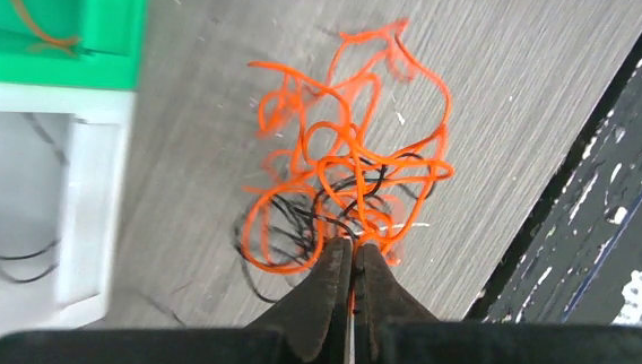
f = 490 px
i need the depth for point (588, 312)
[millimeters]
I'd say 351 mm.
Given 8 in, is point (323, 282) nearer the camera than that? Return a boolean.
True
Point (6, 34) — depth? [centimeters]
It's roughly 23.0 cm from the lens.
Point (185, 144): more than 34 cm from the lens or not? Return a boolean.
False
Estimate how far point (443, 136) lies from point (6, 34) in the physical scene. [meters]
They're about 0.230 m apart.
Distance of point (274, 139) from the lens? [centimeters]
I'd say 28.1 cm.
